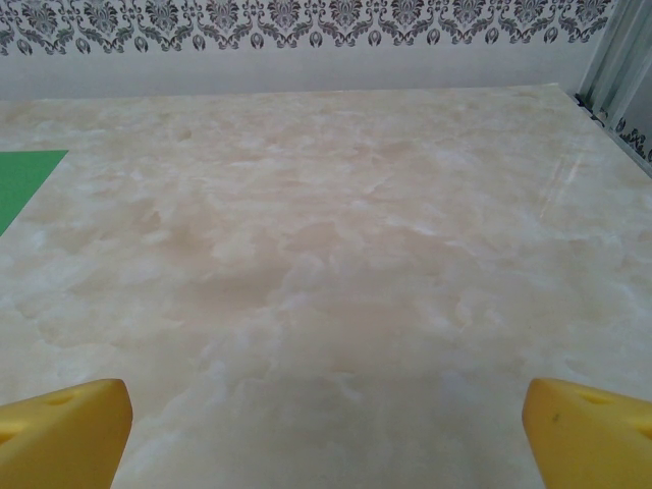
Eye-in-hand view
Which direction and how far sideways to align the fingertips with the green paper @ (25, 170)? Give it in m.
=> 0.244m left
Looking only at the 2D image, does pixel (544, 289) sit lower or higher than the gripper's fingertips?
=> higher
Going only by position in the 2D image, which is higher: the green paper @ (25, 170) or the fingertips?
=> the green paper @ (25, 170)
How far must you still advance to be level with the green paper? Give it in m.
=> 0.250m
